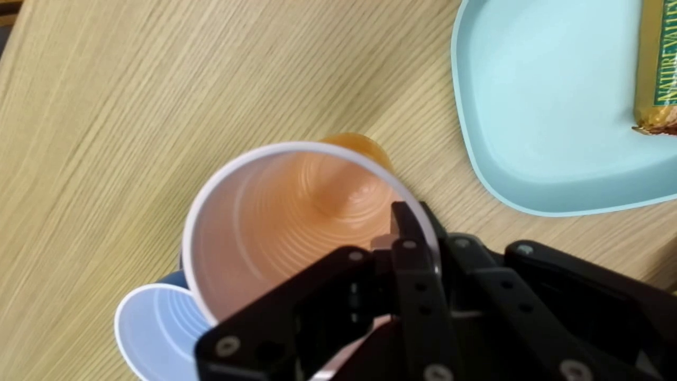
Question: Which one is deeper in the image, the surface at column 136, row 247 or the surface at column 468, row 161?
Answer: The surface at column 136, row 247.

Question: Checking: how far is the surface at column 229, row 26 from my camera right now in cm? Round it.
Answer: Roughly 30 cm.

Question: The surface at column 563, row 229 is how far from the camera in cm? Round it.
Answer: Roughly 31 cm.

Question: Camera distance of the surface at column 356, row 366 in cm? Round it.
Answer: Roughly 8 cm.

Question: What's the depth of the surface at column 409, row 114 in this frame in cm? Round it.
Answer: Roughly 30 cm.

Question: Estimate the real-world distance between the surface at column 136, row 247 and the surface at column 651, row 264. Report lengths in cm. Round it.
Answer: Roughly 45 cm.

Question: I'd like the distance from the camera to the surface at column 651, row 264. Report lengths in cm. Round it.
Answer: Roughly 30 cm.

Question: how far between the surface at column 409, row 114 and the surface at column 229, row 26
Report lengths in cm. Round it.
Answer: Roughly 15 cm.

